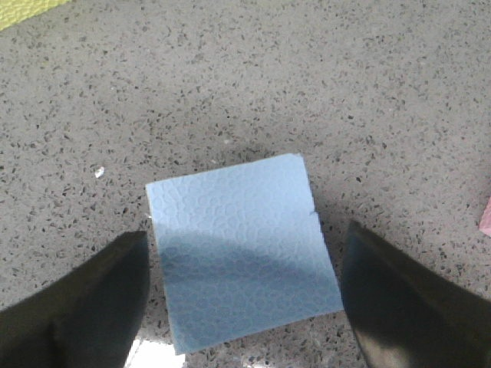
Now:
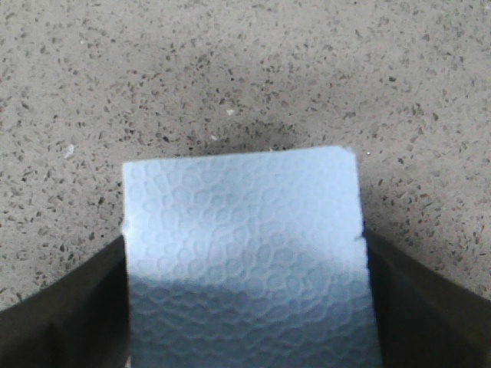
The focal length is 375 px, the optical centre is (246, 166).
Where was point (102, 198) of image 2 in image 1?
[126, 208]
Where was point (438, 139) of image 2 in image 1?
[387, 162]
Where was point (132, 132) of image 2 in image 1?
[150, 157]
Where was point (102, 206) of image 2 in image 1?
[125, 215]
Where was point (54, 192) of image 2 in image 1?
[88, 203]
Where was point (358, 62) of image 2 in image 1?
[324, 104]
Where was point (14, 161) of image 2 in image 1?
[56, 180]
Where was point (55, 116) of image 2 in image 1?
[90, 145]
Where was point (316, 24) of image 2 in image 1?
[292, 76]
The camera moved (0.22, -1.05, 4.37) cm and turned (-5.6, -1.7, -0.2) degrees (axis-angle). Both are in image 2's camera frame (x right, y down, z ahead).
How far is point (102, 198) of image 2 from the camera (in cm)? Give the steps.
Same point in image 1: (126, 208)
Lens distortion: small
Corrected for the turn = (126, 208) rotated by (5.6, 1.7, 0.2) degrees = (139, 171)
Shift in x = 139 − 102 = 37 px
Pixels from centre = 139 − 246 = -107 px
Depth = (focal length × move right − pixels from centre × move ahead) / shift = (375 × 0.22 − (-107) × 4.37) / 37 = (82.5 − (-467.59)) / 37 = 550.09 / 37 = 14.9 cm
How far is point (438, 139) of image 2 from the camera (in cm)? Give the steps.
Same point in image 1: (387, 162)
Lens distortion: small
Corrected for the turn = (387, 162) rotated by (5.6, 1.7, 0.2) degrees = (401, 125)
Shift in x = 401 − 438 = -37 px
Pixels from centre = 401 − 246 = 155 px
Depth = (focal length × move right − pixels from centre × move ahead) / shift = (375 × 0.22 − 155 × 4.37) / (-37) = (82.5 − 677.35) / (-37) = -594.85 / (-37) = 16.1 cm
